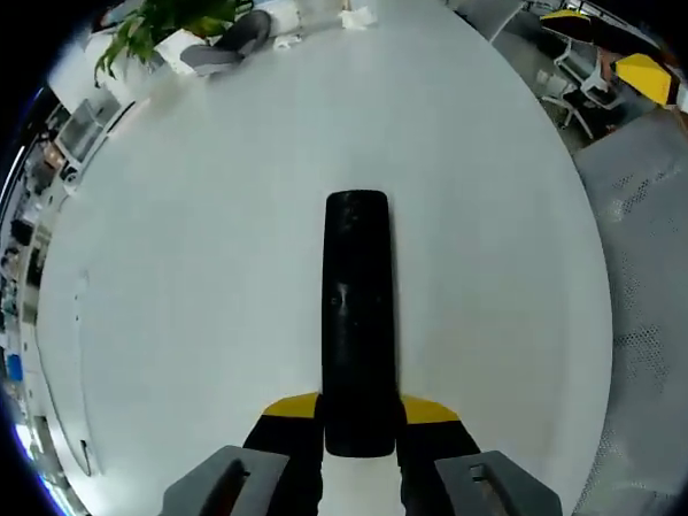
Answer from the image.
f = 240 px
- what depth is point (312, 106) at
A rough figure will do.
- 20 cm.
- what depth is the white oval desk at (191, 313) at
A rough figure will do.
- 15 cm.
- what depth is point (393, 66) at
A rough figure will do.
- 22 cm.
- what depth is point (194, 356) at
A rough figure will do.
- 14 cm.
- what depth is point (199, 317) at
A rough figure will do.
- 14 cm.
